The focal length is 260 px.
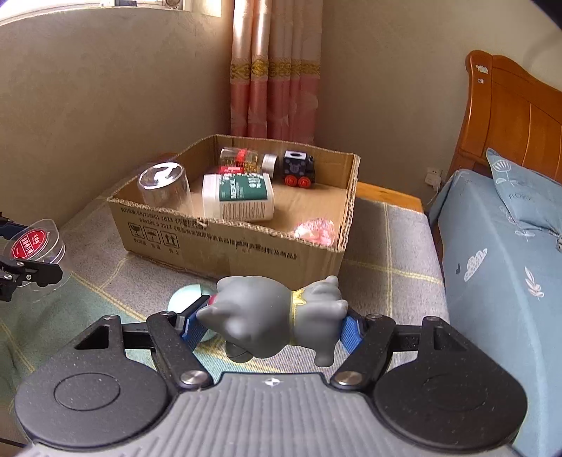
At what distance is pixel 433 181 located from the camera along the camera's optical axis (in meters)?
1.175

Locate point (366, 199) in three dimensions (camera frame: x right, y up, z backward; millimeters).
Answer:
(155, 71, -413)

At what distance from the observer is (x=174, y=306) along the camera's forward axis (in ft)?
0.713

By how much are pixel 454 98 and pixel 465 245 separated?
0.757 metres

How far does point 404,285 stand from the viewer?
269 millimetres

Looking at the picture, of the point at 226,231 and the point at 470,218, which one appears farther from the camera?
the point at 470,218

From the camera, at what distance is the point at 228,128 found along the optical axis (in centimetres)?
80.3

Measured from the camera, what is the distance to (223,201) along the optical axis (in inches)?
11.14

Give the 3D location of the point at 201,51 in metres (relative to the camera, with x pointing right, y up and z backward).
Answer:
(-0.188, 0.497, -0.534)

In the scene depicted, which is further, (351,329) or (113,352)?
(351,329)

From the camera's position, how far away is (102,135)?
0.376 metres

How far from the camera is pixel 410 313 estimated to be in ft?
0.783

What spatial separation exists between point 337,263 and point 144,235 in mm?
197

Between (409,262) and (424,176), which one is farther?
(424,176)

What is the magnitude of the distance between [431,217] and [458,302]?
55.5cm

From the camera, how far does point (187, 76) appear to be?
0.533m

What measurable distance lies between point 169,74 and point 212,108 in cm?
21.6

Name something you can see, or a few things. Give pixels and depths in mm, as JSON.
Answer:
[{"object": "grey cat figurine", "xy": [274, 316], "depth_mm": 111}]
